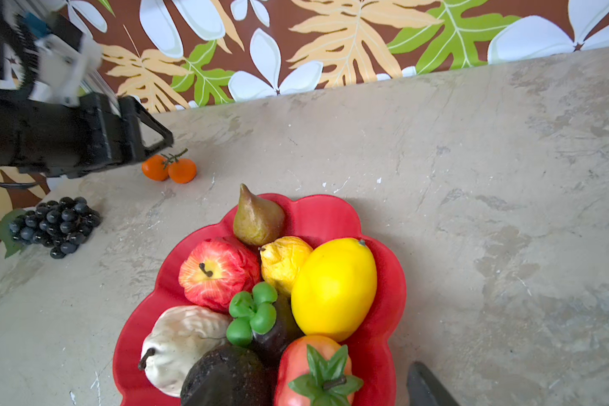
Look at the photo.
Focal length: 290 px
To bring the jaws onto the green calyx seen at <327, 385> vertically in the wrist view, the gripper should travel seventy-nine millimetres down.
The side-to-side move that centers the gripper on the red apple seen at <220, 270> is eighty-three millimetres to the left.
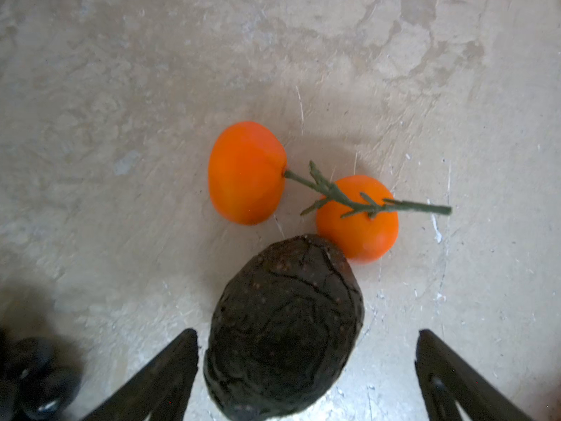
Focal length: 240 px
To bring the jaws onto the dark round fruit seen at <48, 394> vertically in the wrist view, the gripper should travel twenty-six millimetres down.
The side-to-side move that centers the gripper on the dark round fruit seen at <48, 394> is one hundred thirteen millimetres to the left.
